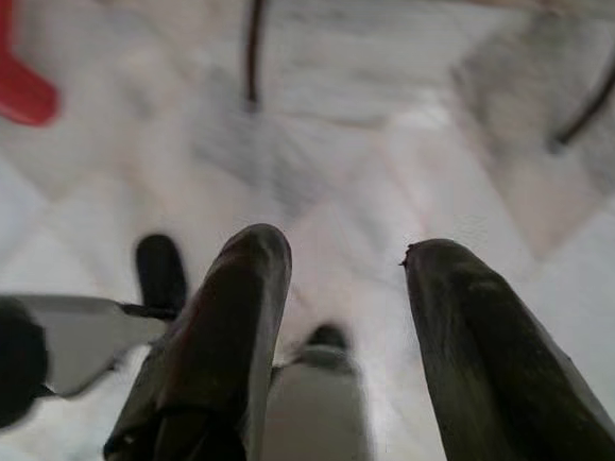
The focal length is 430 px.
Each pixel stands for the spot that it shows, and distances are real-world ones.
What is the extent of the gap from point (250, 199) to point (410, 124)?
267 mm

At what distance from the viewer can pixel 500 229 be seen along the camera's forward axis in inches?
24.83

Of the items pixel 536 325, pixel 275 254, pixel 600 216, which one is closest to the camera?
pixel 536 325

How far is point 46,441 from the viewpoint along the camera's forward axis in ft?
2.145

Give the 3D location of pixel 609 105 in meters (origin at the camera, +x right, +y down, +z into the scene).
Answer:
(0.450, -0.186, 0.617)

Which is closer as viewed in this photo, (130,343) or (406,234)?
(130,343)

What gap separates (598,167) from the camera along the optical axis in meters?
0.622

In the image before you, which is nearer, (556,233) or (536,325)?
(536,325)

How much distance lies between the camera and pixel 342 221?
2.099ft

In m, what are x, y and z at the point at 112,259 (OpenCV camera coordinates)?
(-0.299, 0.044, 0.650)

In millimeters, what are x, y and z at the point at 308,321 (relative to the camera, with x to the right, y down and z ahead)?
(0, 136, 639)

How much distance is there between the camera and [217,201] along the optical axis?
0.646 metres

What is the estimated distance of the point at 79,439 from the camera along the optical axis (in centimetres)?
65.2

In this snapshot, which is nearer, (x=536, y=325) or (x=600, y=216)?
(x=536, y=325)

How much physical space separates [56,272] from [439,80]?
65.1 cm

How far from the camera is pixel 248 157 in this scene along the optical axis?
2.110ft

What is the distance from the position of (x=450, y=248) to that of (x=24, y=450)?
80.4 centimetres

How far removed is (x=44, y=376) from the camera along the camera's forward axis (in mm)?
357

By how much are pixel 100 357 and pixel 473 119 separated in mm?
580

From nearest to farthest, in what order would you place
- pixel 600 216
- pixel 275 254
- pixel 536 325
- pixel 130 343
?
1. pixel 536 325
2. pixel 275 254
3. pixel 130 343
4. pixel 600 216

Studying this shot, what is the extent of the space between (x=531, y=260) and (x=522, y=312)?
0.640m

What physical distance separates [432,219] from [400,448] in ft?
1.135

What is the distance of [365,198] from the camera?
0.639m
